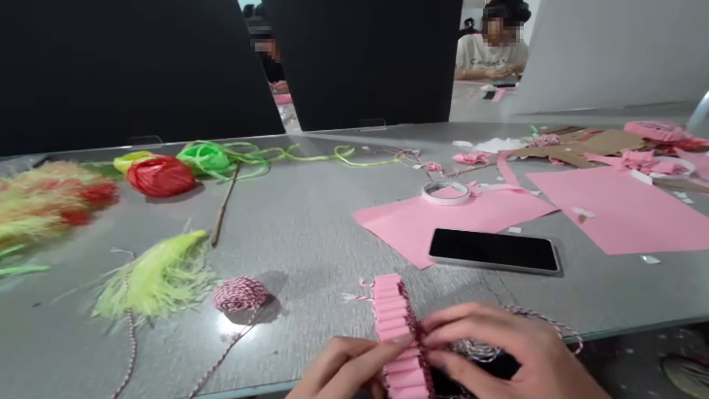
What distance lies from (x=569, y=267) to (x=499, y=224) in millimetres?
128

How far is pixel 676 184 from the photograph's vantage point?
52.5 centimetres

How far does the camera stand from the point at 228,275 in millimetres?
430

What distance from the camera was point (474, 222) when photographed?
46.3 centimetres

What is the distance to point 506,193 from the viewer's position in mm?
543

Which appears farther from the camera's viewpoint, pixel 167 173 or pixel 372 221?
pixel 167 173

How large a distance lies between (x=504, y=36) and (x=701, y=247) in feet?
6.028

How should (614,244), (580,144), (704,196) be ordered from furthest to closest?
(580,144) → (704,196) → (614,244)

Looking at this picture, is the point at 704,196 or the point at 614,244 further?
the point at 704,196

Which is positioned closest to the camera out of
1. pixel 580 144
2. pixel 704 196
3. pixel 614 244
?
pixel 614 244

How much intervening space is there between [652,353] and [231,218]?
4.992ft

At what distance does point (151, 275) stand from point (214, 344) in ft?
0.540

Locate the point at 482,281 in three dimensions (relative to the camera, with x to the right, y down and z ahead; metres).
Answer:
(0.161, 0.136, 0.355)

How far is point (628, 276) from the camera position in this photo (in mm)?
332

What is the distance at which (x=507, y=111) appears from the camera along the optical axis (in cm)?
114.2

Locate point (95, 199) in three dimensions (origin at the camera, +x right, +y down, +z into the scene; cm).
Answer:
(-49.6, 0.5, 67.5)

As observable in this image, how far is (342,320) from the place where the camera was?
0.332 m

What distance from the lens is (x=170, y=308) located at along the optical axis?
1.265 ft

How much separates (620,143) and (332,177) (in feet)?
2.301

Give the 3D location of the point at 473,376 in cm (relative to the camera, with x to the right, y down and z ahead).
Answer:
(7.9, 15.8, 18.2)

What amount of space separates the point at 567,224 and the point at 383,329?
0.402m

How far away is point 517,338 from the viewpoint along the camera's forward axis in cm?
17.3
